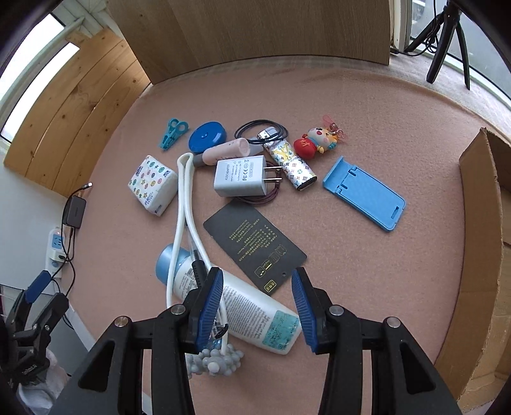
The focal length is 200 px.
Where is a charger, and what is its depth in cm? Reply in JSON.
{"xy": [242, 176], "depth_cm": 17.6}
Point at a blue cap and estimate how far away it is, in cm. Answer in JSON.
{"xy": [210, 134], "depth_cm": 22.1}
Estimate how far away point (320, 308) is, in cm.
7.9
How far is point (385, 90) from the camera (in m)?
0.18
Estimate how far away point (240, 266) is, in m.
0.18
